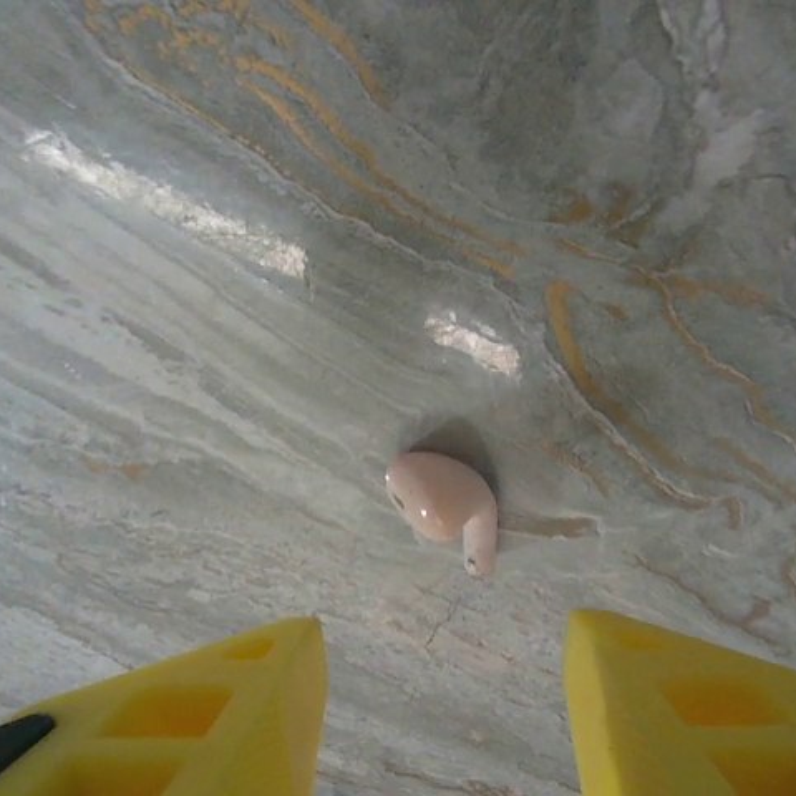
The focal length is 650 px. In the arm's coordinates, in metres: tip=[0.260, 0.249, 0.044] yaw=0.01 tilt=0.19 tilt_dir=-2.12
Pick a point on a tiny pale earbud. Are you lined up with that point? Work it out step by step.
Tiny pale earbud: pixel (441, 496)
Going straight down, the gripper lands at: (456, 531)
Error right in the image ≈ -0.003 m
Error up in the image ≈ 0.007 m
Image right, in the arm's axes = (cos(yaw), sin(yaw)) = (cos(0.01), sin(0.01)) = (1.000, 0.010)
Image up, in the arm's axes = (-sin(yaw), cos(yaw)) = (-0.010, 1.000)
Move = error right × image right + error up × image up = -0.003 × (1.000, 0.010) + 0.007 × (-0.010, 1.000) = (-0.003, 0.007) m
Goal = tip + move = (0.260, 0.249) + (-0.003, 0.007) = (0.257, 0.256) m
Length of the move = √((-0.003)² + 0.007²) = 0.008 m
Lined up (within 0.02 m)? 0.008 < 0.02, so yes
